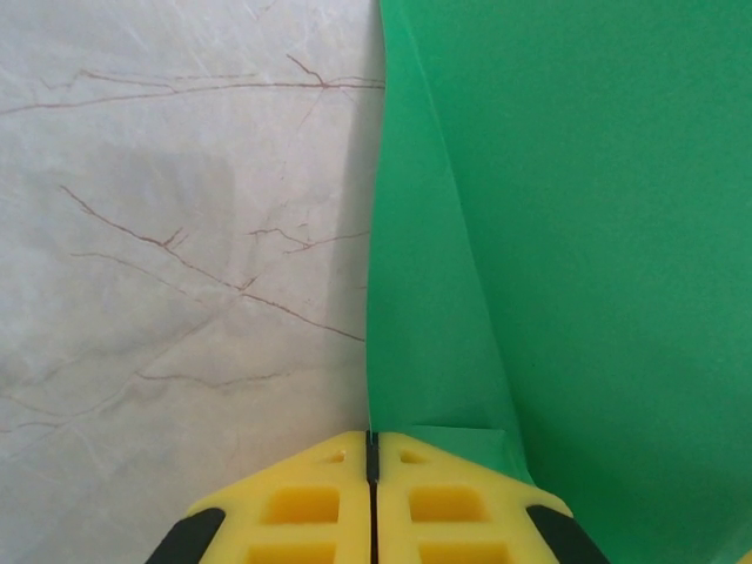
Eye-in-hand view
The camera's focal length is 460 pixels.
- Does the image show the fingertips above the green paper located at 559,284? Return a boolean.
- False
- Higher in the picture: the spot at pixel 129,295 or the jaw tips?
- The spot at pixel 129,295
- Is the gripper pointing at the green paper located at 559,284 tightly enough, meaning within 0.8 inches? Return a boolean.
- False
